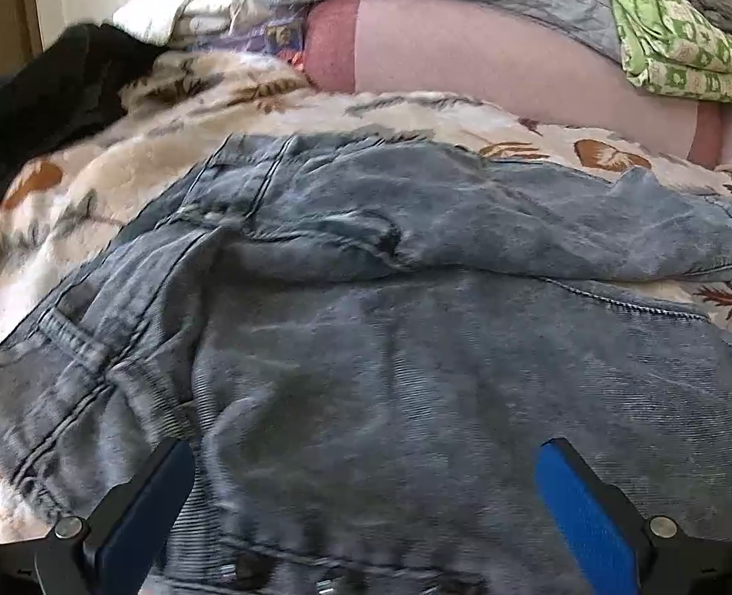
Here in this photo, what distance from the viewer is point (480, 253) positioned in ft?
0.730

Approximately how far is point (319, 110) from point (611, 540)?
1.695ft

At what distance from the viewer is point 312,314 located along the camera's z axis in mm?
198

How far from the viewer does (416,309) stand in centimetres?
20.8

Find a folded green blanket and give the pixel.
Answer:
(700, 39)

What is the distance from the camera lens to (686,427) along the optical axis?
15.2 centimetres

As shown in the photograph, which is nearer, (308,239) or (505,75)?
(308,239)

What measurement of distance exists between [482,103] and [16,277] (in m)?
0.604

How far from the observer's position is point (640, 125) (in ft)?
1.747

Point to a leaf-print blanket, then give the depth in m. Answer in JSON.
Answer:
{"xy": [36, 190], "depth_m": 0.292}

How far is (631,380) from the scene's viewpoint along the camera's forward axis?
177 millimetres

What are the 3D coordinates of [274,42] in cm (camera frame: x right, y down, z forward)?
(-15.2, -43.4, 57.2)

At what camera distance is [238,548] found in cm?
10.7

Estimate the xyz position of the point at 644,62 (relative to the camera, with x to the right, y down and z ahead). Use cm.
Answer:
(42.6, -37.1, 43.1)

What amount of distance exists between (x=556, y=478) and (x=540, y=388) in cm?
9.0

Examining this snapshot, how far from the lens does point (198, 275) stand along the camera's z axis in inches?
7.25

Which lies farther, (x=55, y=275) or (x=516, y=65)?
(x=516, y=65)

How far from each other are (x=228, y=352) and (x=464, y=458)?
104 millimetres
